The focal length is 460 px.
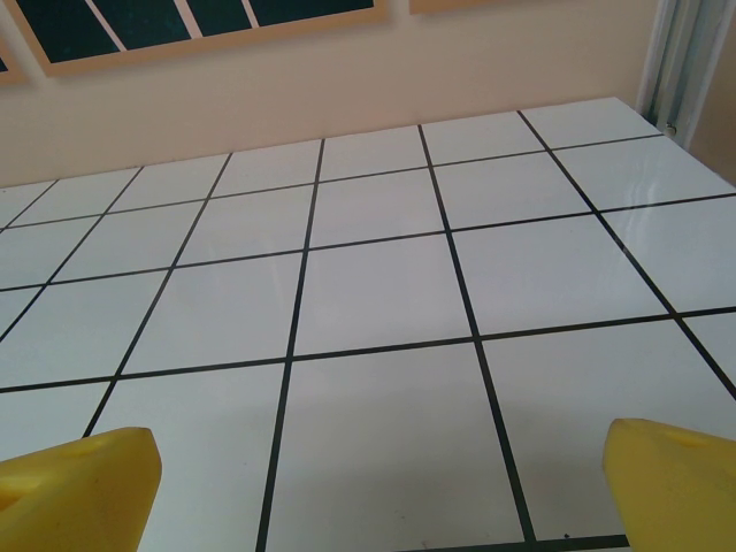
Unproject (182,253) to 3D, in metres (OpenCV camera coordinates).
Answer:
(-0.140, -0.021, 0.343)

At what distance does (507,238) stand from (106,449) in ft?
0.87

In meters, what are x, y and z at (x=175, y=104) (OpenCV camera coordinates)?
(-0.192, -0.176, 0.450)

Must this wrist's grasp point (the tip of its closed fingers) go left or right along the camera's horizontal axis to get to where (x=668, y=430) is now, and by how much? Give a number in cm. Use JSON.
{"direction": "right", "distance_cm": 5.2}

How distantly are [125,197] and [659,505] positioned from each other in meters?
0.47

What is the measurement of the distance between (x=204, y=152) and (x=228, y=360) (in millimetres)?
310

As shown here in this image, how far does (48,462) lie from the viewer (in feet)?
0.24

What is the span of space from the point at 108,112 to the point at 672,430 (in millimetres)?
528

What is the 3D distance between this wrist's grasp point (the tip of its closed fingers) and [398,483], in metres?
0.10

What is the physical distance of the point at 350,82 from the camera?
0.44m

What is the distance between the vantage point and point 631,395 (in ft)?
0.65

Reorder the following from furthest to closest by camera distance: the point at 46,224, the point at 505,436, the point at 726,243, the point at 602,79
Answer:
1. the point at 602,79
2. the point at 46,224
3. the point at 726,243
4. the point at 505,436

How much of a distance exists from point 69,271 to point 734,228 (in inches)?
18.02

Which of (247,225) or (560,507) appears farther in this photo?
(247,225)

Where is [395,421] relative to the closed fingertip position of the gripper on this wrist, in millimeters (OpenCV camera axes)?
(10, 29, 113)

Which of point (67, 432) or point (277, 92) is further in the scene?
point (277, 92)

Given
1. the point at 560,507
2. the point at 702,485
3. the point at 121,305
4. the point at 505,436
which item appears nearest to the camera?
the point at 702,485

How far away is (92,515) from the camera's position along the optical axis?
0.07 metres

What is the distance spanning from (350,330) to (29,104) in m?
0.43

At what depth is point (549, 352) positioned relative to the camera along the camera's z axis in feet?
0.73

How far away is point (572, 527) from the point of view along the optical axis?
16.2 centimetres

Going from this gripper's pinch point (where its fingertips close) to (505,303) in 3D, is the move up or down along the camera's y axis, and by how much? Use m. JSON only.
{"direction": "up", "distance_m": 0.022}

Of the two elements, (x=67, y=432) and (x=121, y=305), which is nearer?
(x=67, y=432)

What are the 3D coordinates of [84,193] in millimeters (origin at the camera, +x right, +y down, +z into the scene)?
(-288, -89, 458)

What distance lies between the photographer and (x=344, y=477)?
0.19 metres

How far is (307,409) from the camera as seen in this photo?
0.714ft

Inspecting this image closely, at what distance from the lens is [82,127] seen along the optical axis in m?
0.46
